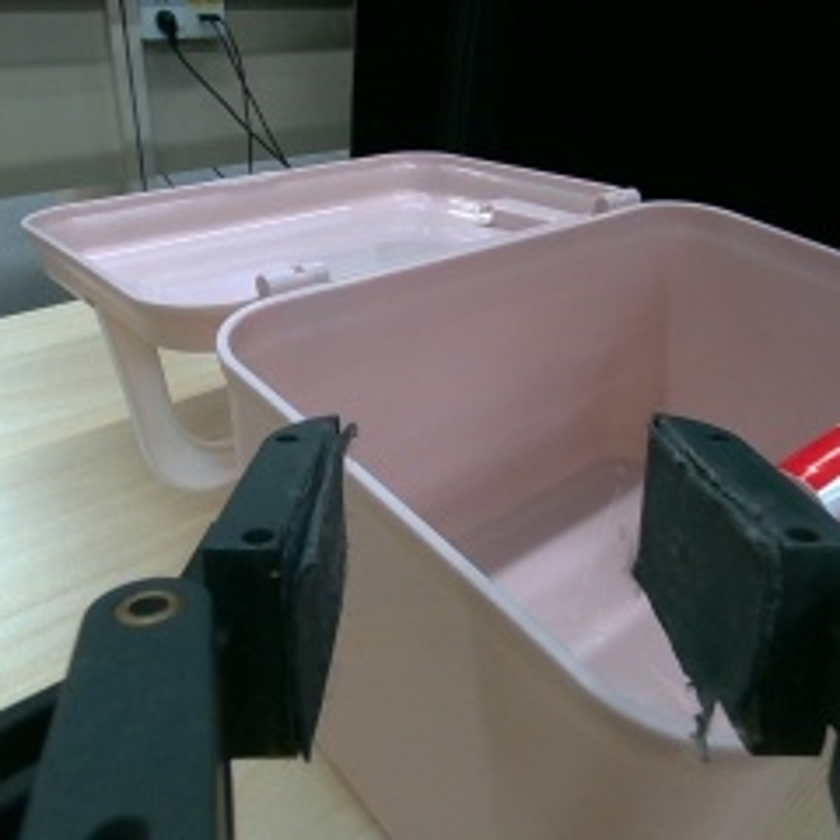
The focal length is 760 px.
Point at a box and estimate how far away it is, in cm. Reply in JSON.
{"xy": [502, 351], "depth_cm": 27.2}
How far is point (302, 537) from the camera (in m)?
0.08
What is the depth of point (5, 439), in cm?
34.1
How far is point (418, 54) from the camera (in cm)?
135.6
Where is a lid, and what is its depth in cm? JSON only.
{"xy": [169, 253], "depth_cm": 32.2}
